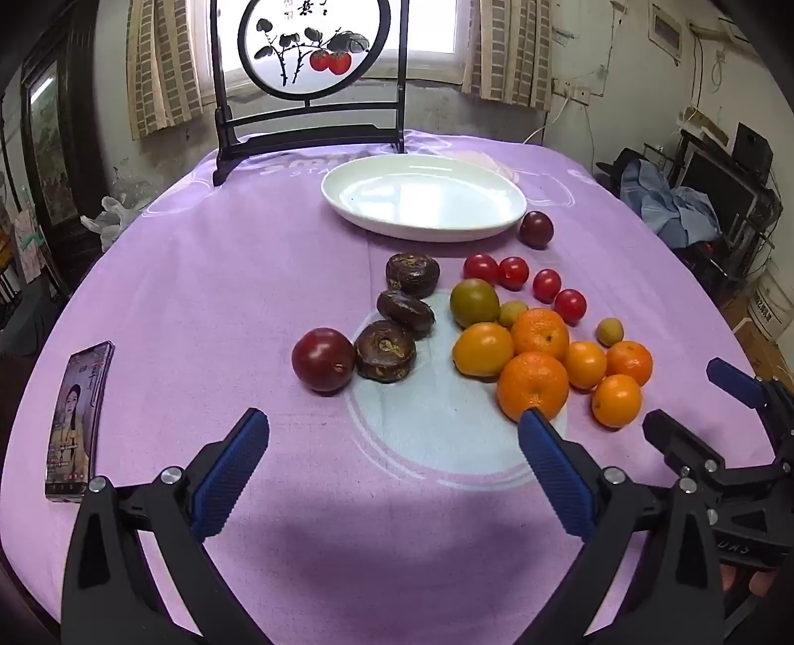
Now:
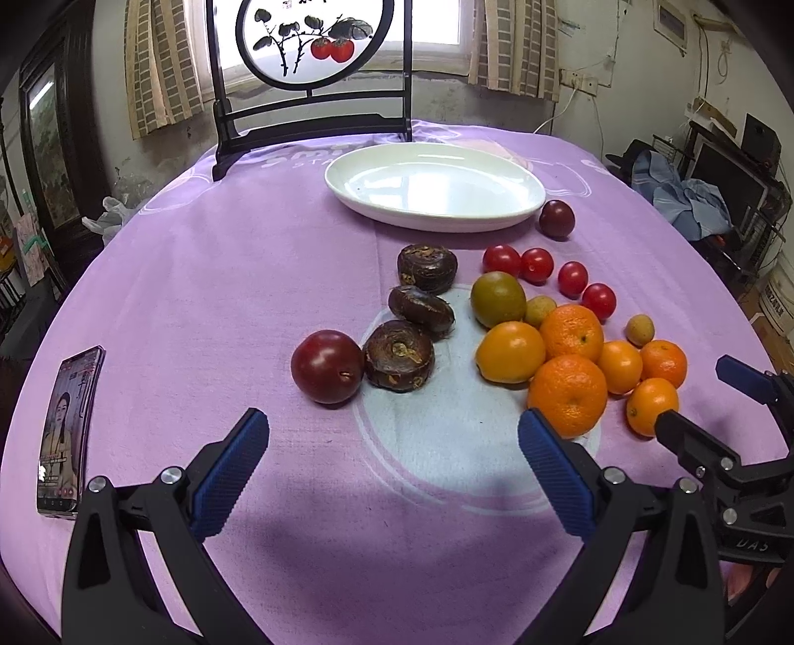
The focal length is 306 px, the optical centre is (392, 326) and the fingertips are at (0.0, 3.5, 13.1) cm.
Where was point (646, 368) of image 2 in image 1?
[611, 366]
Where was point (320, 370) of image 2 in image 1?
[317, 362]
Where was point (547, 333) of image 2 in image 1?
[516, 333]
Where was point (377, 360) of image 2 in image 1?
[366, 354]
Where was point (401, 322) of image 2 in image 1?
[388, 322]
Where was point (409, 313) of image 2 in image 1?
[394, 314]
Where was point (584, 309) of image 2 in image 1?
[551, 312]
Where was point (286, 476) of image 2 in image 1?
[286, 454]
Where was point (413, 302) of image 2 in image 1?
[398, 305]
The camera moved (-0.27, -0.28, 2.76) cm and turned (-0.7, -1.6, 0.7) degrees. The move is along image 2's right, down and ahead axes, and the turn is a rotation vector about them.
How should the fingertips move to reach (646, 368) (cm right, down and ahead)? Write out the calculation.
In image 1: (611, 366)
Lens distortion: too large to triangulate
Estimated depth ≈ 15.5 cm
Right of the camera ≈ 17.6 cm
Down from the camera ≈ 2.9 cm
Offset = (right, down, depth) - fingertips = (17.6, 2.9, 15.5) - (0.0, 3.5, 13.1) = (17.6, -0.6, 2.4) cm
Between the fingers? no
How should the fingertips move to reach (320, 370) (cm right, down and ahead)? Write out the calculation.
In image 1: (317, 362)
Lens distortion: too large to triangulate
Estimated depth ≈ 14.8 cm
Right of the camera = (x - centre x) × depth / focal length = (320 - 392) × 14.8 / 306 = -3.5 cm
Down from the camera = (y - centre y) × depth / focal length = (370 - 326) × 14.8 / 306 = 2.1 cm
Offset = (right, down, depth) - fingertips = (-3.5, 2.1, 14.8) - (0.0, 3.5, 13.1) = (-3.5, -1.4, 1.7) cm
Between the fingers? no
